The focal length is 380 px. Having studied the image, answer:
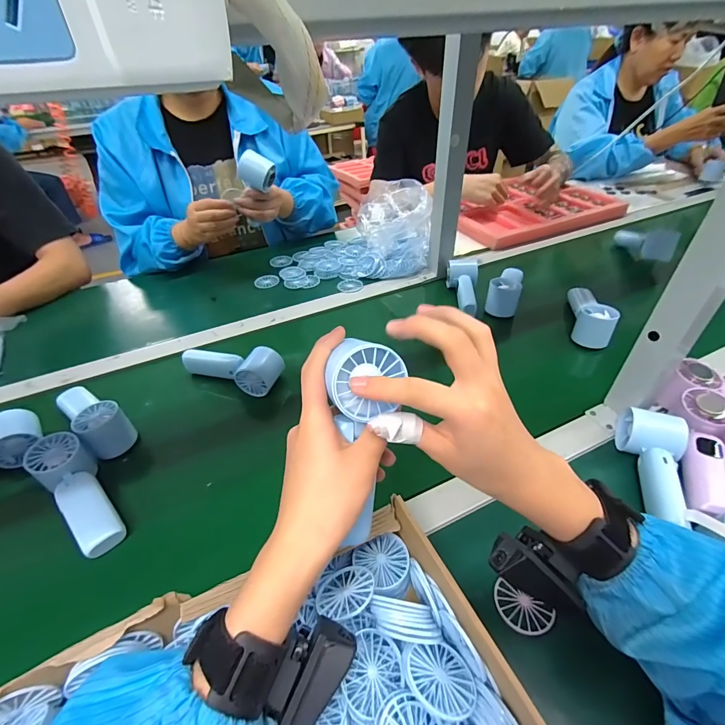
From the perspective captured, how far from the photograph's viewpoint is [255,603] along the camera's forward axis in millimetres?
216

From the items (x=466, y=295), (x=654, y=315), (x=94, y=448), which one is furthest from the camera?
(x=466, y=295)

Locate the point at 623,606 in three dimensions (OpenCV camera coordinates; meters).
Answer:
(0.170, 0.159, 0.248)

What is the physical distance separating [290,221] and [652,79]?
1.140 metres

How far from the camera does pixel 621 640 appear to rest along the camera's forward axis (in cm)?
24.9

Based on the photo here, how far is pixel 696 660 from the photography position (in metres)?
0.224

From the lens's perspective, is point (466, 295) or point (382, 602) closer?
point (382, 602)

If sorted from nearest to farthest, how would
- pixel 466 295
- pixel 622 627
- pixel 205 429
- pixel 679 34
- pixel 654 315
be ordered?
1. pixel 622 627
2. pixel 654 315
3. pixel 205 429
4. pixel 466 295
5. pixel 679 34

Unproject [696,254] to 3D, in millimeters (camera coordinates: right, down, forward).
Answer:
(312, -100, 356)

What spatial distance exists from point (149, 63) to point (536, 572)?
336mm

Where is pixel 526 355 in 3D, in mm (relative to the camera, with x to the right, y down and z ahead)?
(293, -13, 682)

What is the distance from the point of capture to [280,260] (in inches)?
34.22

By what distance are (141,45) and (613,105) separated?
152.7 cm

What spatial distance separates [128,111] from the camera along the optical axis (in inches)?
30.65

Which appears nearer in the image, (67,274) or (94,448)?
(94,448)

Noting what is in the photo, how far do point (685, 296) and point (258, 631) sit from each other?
46.6 cm

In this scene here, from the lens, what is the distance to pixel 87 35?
103 mm

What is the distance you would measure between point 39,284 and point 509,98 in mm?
1232

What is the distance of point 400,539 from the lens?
1.172 feet

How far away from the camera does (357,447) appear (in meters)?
0.252

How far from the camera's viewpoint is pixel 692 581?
0.240 meters

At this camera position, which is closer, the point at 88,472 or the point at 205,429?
the point at 88,472

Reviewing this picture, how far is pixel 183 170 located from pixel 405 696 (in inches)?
36.93
